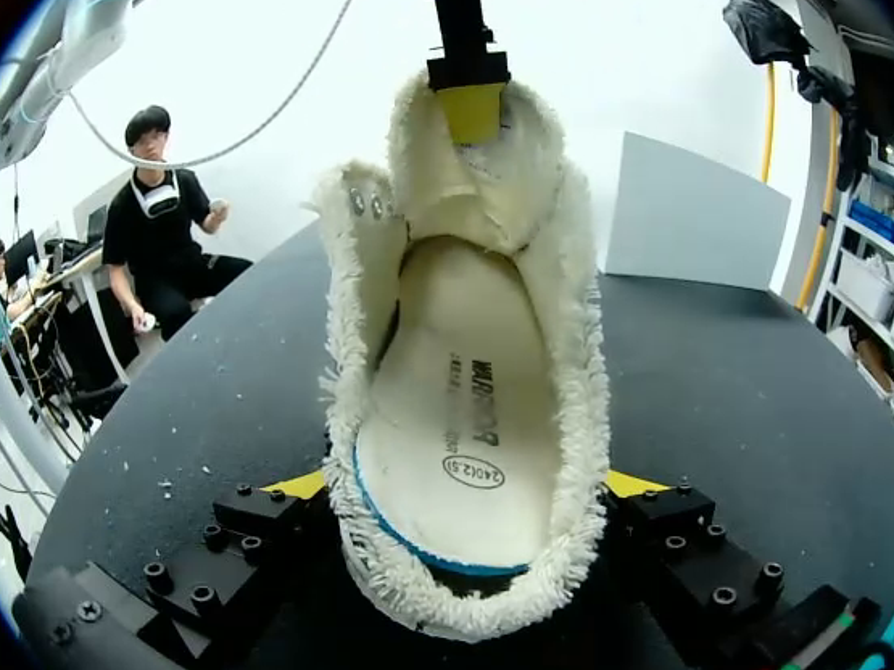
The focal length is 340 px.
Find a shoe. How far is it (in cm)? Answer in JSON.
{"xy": [467, 384], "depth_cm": 12.2}
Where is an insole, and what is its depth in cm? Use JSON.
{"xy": [456, 456], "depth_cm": 8.9}
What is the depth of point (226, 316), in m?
0.223
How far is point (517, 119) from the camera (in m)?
0.101
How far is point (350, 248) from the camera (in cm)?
9.6
